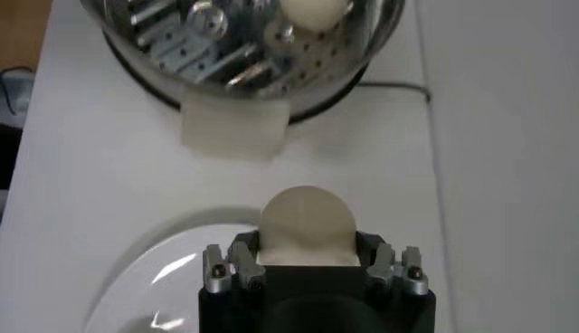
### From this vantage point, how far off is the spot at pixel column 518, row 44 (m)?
0.344 metres from the camera.

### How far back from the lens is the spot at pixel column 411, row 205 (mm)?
516 millimetres or so.

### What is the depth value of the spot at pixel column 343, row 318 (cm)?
Looks like 12.4 centimetres.

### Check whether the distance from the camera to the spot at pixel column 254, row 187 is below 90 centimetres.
Yes.

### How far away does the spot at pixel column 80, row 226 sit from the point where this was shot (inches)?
That's 15.9 inches.

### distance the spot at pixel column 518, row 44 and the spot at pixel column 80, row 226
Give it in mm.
Around 603 millimetres.

